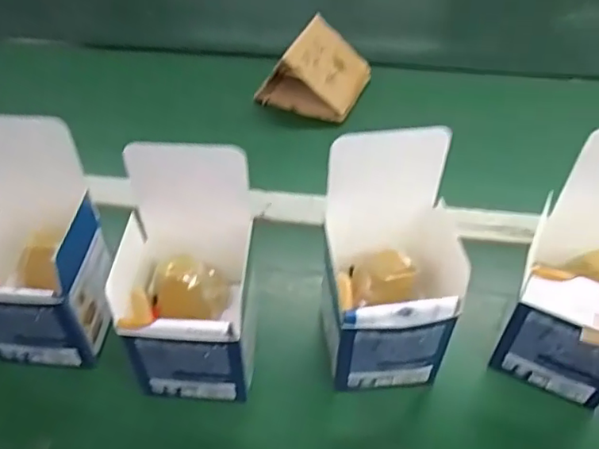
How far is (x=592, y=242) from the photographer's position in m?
0.419

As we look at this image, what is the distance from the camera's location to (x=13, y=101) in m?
0.970

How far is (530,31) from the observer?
0.881 metres

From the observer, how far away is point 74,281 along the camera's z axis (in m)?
0.404

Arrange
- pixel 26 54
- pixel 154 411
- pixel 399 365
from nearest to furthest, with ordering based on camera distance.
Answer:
1. pixel 399 365
2. pixel 154 411
3. pixel 26 54

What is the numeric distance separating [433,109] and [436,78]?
1.85 inches

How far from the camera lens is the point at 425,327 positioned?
1.264 feet

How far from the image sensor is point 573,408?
44.2 cm

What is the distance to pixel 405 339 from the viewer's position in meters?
0.392

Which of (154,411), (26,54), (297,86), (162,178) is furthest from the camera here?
(26,54)

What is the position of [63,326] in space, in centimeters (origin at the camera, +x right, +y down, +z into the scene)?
(-17.3, 7.5, 41.2)

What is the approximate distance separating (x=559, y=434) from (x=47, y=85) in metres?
0.900

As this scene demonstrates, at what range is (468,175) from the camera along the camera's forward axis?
0.951 metres

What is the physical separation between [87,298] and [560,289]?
34.5 cm

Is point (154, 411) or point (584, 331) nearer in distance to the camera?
point (584, 331)

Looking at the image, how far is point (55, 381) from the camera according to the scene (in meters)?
0.459

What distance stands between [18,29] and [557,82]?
83.4cm

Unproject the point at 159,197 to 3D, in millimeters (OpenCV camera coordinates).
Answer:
(-97, -19, 390)

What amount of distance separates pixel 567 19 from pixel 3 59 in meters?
0.885

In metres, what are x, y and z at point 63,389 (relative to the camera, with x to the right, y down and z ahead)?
(-0.193, 0.136, 0.459)

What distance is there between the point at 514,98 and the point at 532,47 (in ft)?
0.258

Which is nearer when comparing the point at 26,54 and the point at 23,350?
the point at 23,350

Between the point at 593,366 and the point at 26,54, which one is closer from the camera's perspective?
the point at 593,366
